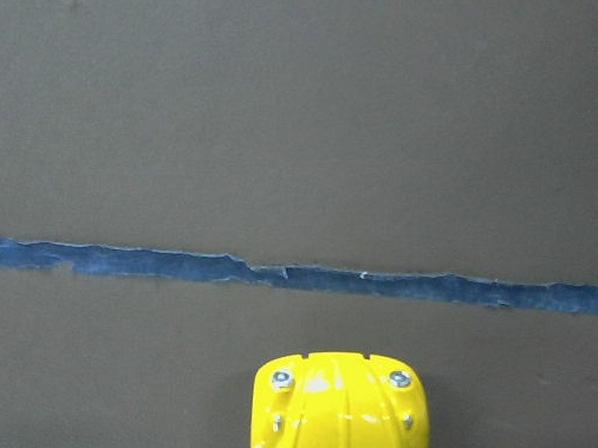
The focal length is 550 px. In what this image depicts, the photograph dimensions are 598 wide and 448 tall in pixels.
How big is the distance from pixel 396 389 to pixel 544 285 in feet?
0.24

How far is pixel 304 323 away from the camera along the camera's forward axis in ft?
0.58

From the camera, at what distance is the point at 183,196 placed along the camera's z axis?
0.18 meters

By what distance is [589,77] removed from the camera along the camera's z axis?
0.19 meters

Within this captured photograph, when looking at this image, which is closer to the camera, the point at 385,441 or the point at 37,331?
the point at 385,441

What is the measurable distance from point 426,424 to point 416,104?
0.10m

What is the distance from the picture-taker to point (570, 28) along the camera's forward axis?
18.7 cm

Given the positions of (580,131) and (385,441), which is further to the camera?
(580,131)

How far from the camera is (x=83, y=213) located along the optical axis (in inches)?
6.91

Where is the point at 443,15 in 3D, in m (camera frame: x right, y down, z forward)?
(0.048, -0.069, 0.184)

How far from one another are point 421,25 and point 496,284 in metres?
0.09

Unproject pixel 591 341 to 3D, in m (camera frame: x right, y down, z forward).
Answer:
(0.098, 0.039, 0.183)

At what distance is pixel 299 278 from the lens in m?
0.18

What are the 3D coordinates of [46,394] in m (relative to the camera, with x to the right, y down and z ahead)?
(-0.080, 0.054, 0.173)

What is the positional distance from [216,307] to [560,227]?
0.12m

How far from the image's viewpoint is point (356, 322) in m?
0.18

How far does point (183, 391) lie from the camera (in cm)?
17.5

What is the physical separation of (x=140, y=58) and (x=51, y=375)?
10.5 centimetres

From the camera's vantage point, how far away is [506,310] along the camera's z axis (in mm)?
182

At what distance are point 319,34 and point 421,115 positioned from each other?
0.04m
